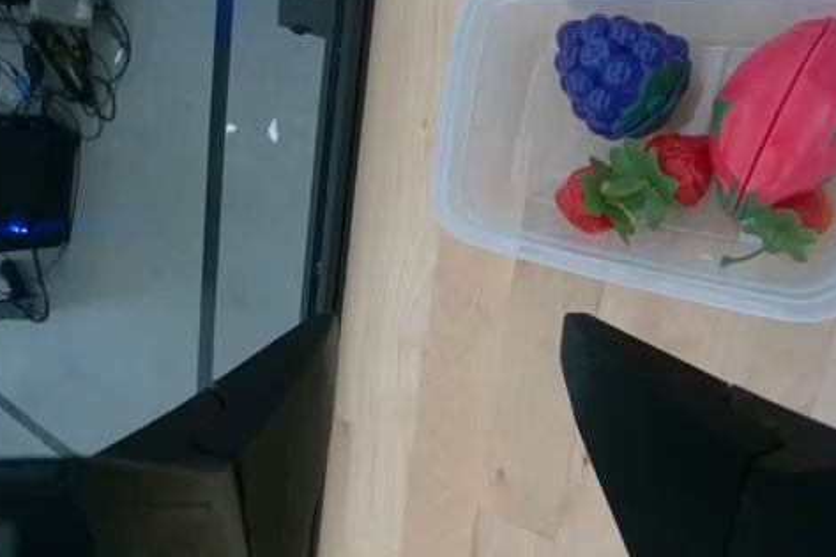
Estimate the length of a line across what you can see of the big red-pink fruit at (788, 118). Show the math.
True size: about 5.5 cm
Edge pixels: (761, 45), (814, 188)
Size in the image = sqrt((814 - 761)^2 + (188 - 45)^2) = 153 px
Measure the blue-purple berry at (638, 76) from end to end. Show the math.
True size: about 5.1 cm
Edge pixels: (559, 76), (690, 76)
Size in the image = 690 - 559 = 131 px
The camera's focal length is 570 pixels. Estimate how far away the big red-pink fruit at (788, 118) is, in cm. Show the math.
Depth = focal length * true size / size in the image = 570 * 5.5 / 153 = 20.5 cm
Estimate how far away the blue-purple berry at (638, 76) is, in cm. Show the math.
Depth = focal length * true size / size in the image = 570 * 5.1 / 131 = 22.2 cm
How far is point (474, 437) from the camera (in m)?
0.33
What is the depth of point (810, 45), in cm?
19.7
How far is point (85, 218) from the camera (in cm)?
218.0
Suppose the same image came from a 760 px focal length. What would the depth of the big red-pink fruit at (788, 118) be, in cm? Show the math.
Depth = focal length * true size / size in the image = 760 * 5.5 / 153 = 27.3 cm
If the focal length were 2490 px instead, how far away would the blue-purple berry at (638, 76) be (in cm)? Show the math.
Depth = focal length * true size / size in the image = 2490 * 5.1 / 131 = 96.9 cm
